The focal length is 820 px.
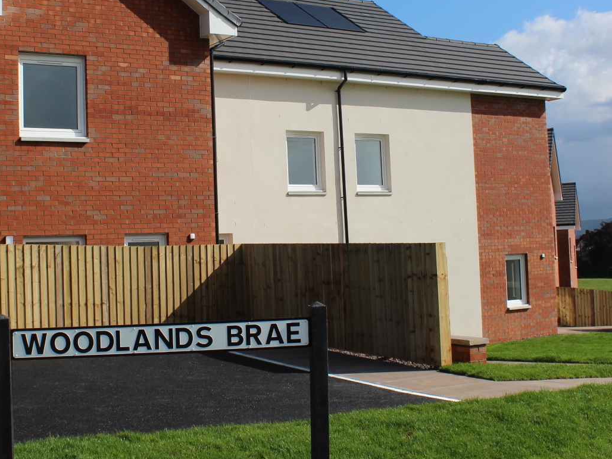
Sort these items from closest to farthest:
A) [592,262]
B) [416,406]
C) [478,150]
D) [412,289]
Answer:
[416,406]
[412,289]
[478,150]
[592,262]

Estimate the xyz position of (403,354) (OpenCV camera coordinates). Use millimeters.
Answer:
(1311, 1691, 11432)

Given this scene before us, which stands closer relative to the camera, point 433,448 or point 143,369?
point 433,448

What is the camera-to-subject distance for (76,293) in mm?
12756

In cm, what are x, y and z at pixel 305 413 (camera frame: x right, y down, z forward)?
(-1, 171, 778)

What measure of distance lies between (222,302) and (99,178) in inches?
119

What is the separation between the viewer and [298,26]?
19.2 metres

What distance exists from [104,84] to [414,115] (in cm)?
805

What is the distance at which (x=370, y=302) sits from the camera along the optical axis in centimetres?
1202

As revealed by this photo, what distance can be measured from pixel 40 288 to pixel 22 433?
5875 mm

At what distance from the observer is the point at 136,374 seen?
9797mm

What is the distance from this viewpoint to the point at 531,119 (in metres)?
21.6

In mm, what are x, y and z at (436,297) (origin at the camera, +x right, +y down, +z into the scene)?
(1685, 872, 10905)

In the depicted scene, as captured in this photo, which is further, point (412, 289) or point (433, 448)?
point (412, 289)

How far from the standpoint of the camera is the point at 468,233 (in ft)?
66.1

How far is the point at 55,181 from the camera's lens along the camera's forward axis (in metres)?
13.4

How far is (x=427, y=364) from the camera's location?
11.1 meters

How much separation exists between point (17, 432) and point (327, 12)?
55.0 ft

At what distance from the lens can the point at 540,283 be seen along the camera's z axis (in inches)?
858

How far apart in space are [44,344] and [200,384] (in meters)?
4.45

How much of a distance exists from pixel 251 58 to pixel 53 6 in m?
4.33

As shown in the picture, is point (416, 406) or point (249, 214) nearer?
point (416, 406)

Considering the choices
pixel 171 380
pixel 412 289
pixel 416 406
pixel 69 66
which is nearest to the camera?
pixel 416 406
